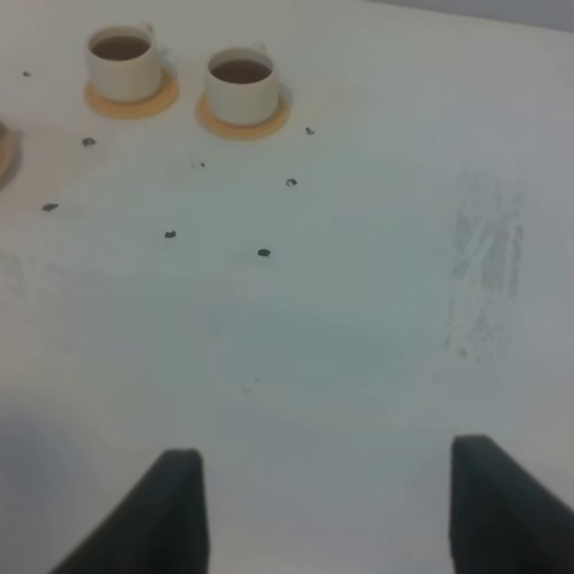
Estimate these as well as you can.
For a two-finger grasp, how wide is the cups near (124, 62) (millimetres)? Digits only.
55
